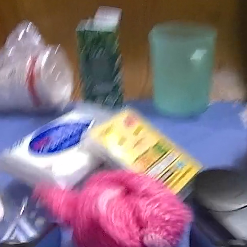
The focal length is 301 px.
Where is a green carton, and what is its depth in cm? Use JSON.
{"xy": [99, 60], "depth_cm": 32.0}
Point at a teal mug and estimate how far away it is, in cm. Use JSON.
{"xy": [181, 68], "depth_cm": 31.5}
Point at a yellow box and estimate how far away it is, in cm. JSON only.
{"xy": [147, 149], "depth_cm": 22.7}
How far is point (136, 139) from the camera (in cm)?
23.1
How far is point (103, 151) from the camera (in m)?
0.217
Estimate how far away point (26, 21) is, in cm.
44.0
